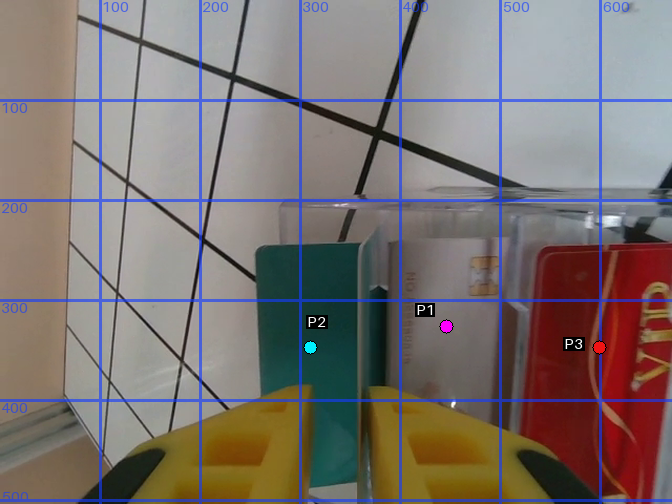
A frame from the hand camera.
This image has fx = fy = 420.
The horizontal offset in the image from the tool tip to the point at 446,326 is 3cm right.
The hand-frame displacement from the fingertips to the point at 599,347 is 6cm right, 1cm up and 1cm forward.
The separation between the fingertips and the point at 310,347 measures 3cm.
